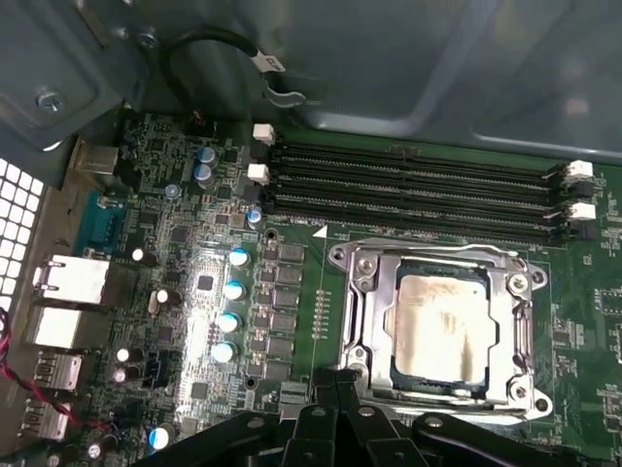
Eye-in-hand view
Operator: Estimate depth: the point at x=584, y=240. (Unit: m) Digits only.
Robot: 0.169
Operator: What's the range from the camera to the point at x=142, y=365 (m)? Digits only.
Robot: 0.162
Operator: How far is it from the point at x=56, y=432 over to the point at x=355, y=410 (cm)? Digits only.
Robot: 11.6
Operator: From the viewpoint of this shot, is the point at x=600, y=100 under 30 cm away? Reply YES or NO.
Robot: YES
